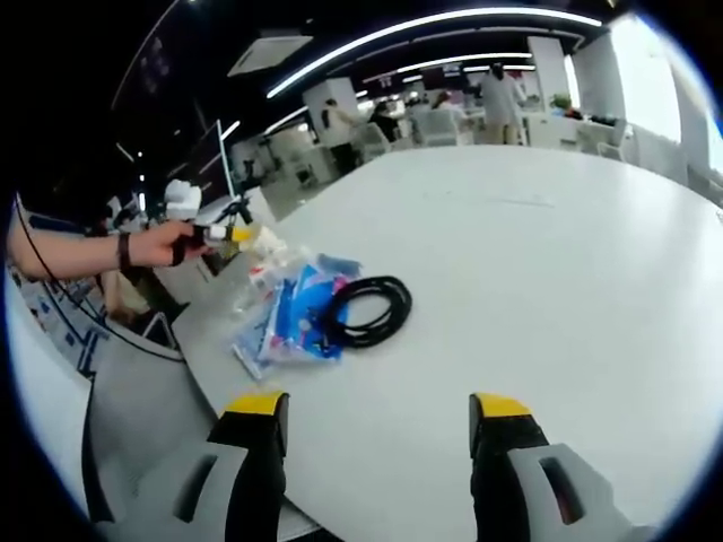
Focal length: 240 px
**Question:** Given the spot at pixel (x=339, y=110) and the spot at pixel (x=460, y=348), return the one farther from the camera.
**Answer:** The spot at pixel (x=339, y=110).

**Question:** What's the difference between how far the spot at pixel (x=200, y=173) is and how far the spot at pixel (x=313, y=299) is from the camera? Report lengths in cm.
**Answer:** 27.2 centimeters.

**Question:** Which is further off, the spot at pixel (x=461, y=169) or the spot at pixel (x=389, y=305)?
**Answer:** The spot at pixel (x=461, y=169).

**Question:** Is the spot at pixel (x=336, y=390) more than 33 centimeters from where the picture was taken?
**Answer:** No.

